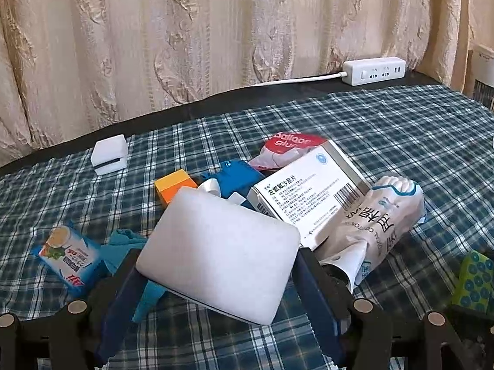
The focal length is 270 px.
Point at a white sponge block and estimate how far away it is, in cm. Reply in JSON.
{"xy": [218, 255], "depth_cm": 10.3}
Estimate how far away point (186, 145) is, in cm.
35.9
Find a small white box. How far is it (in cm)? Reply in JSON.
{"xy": [109, 155], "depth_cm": 32.6}
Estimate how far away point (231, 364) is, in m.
0.138
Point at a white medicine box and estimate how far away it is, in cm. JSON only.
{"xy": [308, 200], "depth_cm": 19.4}
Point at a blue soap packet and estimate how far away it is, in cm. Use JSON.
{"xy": [70, 257], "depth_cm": 19.9}
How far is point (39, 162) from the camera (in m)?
0.402
